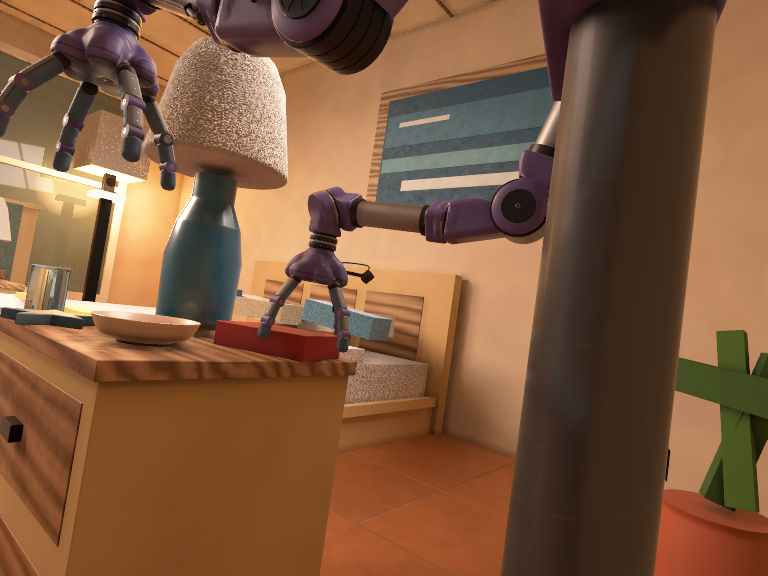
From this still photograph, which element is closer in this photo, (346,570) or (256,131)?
(256,131)

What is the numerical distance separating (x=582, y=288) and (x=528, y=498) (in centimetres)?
22.6

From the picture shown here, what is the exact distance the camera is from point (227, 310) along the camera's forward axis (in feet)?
3.643

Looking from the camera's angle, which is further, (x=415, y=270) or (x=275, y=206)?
(x=275, y=206)

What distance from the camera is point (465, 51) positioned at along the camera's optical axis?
339.0 cm

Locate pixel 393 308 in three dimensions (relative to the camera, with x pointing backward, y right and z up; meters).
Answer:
(-3.344, 0.068, -0.146)

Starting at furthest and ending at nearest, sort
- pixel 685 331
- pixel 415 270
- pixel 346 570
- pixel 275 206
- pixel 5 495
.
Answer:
pixel 275 206 → pixel 415 270 → pixel 685 331 → pixel 346 570 → pixel 5 495

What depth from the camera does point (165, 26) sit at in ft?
13.876

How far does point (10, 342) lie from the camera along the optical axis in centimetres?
91.8

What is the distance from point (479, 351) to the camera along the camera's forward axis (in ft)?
9.915

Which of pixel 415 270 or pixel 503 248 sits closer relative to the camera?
pixel 503 248

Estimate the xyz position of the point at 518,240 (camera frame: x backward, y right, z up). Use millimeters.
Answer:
(-835, 239, 84)

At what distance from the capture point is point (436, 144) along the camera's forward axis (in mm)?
3367

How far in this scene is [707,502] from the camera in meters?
1.401

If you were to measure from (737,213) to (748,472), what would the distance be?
149.0 centimetres

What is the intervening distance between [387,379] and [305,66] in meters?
3.311

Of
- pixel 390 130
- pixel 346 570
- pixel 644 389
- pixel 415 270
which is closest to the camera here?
pixel 644 389

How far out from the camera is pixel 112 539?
2.193 feet

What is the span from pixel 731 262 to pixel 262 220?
3.795 metres

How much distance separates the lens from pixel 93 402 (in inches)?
25.22

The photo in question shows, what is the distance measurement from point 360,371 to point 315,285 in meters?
1.450

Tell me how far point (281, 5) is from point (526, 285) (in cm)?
262.7

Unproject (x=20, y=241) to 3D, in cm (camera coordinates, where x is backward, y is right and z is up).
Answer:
(-394.7, -305.4, 39.1)
